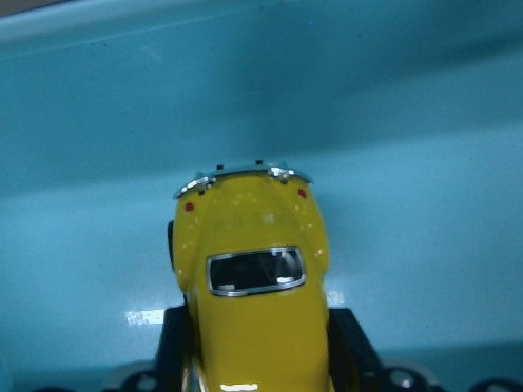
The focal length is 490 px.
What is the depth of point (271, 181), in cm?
14.1
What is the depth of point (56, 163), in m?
0.205
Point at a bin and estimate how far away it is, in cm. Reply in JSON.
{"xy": [381, 61], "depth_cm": 17.2}
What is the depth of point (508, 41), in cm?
16.4
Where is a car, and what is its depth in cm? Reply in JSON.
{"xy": [247, 233], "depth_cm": 12.9}
